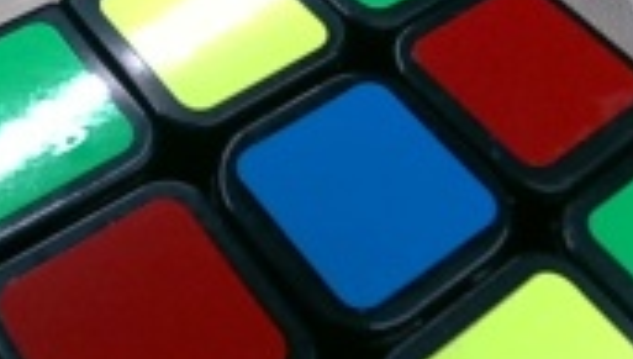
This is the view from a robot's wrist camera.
Along the camera's viewing axis, the puzzle cube @ (360, 231) is 67 millimetres out.
From the lens, the surface at (416, 312) is about 64 millimetres away.
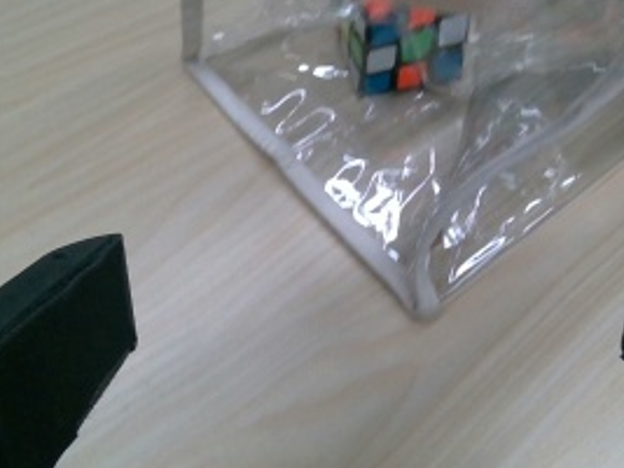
Along the camera's viewing axis, the cube @ (405, 50) is 255 millimetres out.
From the lens, the surface at (22, 211) is about 254 millimetres away.
